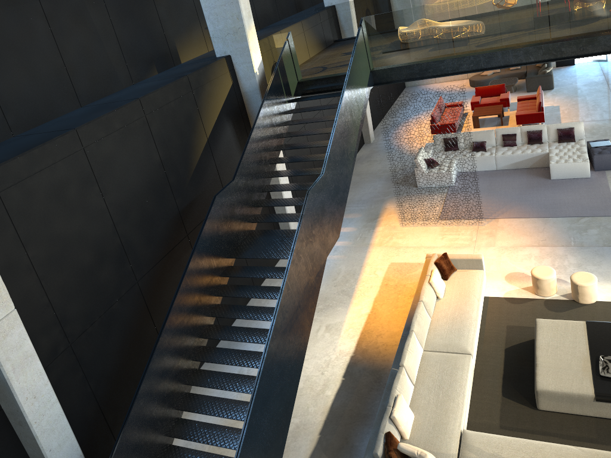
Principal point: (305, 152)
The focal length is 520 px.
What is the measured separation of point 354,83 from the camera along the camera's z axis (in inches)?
402

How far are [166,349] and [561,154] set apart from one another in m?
10.4

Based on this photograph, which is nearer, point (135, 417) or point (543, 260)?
point (135, 417)

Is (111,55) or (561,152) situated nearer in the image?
(111,55)

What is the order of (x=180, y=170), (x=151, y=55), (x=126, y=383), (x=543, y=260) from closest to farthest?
(x=126, y=383)
(x=180, y=170)
(x=543, y=260)
(x=151, y=55)

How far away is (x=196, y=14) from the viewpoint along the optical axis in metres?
12.3

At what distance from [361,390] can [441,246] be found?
4129mm

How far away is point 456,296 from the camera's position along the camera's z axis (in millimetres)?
9000

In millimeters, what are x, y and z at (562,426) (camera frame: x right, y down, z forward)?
(3299, 3515, 6724)

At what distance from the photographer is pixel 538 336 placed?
7706 millimetres

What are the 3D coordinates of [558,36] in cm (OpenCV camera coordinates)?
(642, -296, 1330)

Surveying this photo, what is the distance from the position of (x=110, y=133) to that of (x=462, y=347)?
6.23 meters

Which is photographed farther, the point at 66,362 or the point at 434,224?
the point at 434,224

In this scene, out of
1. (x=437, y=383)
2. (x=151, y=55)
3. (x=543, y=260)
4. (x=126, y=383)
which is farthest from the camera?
(x=151, y=55)

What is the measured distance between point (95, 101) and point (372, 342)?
6.45 m

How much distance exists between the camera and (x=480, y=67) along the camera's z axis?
34.1ft

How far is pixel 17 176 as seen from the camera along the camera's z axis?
6512 mm

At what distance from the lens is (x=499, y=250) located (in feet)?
34.9

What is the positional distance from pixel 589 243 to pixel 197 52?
9.25 meters

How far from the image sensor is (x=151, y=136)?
344 inches

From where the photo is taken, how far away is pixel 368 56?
11.1 metres

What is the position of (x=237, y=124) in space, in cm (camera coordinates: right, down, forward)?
(-144, -60, 1113)

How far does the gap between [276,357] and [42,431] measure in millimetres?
2861
